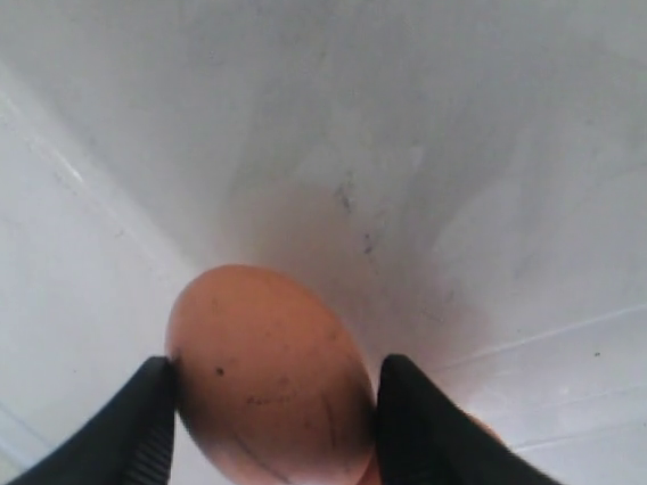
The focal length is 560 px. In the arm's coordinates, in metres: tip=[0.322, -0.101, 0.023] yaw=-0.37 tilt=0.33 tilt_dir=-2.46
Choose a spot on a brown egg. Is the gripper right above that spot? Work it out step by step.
Brown egg: at (276, 397)
Spot straight below the gripper: (278, 395)
Error right in the image ≈ 0.000 m
Error up in the image ≈ 0.010 m
Image right, in the arm's axes = (cos(yaw), sin(yaw)) = (cos(-0.37), sin(-0.37)) = (0.932, -0.362)
Image up, in the arm's axes = (-sin(yaw), cos(yaw)) = (0.362, 0.932)
Move = error right × image right + error up × image up = 0.000 × (0.932, -0.362) + 0.010 × (0.362, 0.932) = (0.004, 0.009) m
Target = tip + move = (0.322, -0.101) + (0.004, 0.009) = (0.326, -0.092) m
Length of the move = √(0.004² + 0.009²) = 0.010 m
Lined up (within 0.02 m)? 0.010 < 0.02, so yes
